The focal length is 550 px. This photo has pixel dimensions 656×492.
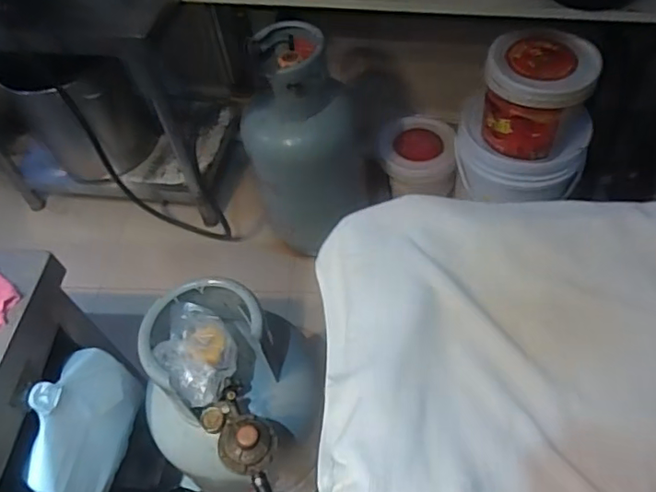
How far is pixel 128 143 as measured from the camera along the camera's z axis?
73.16 inches

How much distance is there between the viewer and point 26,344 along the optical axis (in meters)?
0.746

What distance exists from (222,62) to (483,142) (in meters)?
0.910

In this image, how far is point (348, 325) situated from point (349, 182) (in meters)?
0.983

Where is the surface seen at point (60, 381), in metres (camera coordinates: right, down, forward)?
(-0.393, 0.199, 0.800)

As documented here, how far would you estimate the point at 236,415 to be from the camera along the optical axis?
817 millimetres

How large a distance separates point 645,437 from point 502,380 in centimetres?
12.5

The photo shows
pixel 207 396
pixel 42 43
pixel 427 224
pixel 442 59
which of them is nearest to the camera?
pixel 427 224

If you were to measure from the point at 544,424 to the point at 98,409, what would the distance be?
67.8 centimetres

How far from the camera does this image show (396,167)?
5.359 ft

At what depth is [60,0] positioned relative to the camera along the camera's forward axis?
1387 millimetres

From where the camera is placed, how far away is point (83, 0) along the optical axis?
55.87 inches

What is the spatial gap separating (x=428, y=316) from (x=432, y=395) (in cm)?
7.6

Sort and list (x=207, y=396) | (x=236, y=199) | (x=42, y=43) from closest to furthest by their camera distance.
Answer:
1. (x=207, y=396)
2. (x=42, y=43)
3. (x=236, y=199)

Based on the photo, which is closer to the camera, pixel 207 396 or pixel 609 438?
pixel 609 438

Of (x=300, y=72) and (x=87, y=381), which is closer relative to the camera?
(x=87, y=381)

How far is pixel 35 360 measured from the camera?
2.536 feet

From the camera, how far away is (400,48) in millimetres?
1733

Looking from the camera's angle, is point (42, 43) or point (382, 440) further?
point (42, 43)

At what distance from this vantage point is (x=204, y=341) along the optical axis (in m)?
0.813

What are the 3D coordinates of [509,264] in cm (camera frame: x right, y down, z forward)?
(19.3, 2.0, 57.9)

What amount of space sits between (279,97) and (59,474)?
0.880 metres

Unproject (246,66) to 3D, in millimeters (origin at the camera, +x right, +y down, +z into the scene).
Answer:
(-200, -440, 1337)
